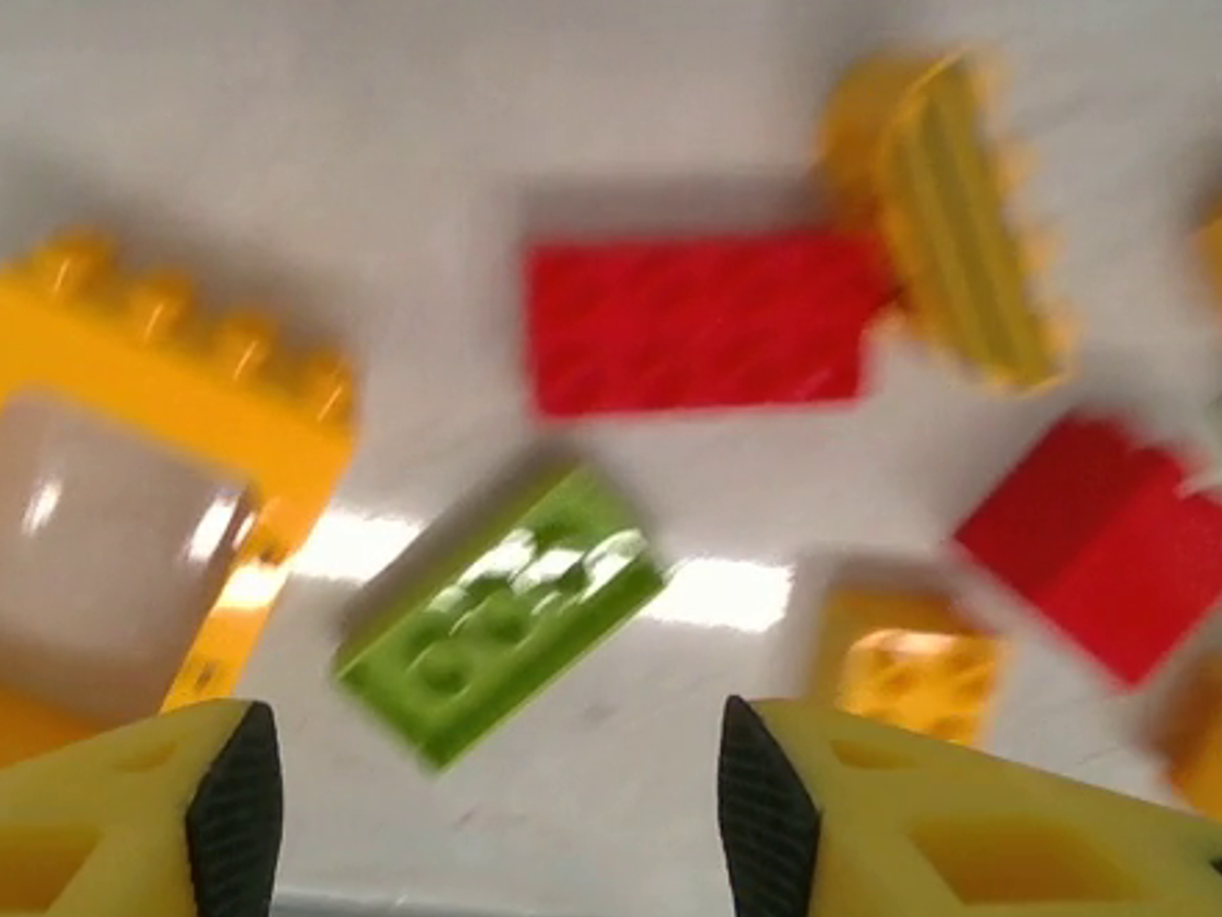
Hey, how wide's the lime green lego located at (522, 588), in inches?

Looks like 1.5 in.

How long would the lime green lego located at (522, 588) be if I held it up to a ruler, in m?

Looks like 0.065 m.

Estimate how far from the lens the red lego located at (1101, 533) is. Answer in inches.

Close to 7.9 in.

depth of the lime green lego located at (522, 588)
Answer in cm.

Maybe 21.4 cm.

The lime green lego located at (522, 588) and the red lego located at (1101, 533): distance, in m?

0.109 m

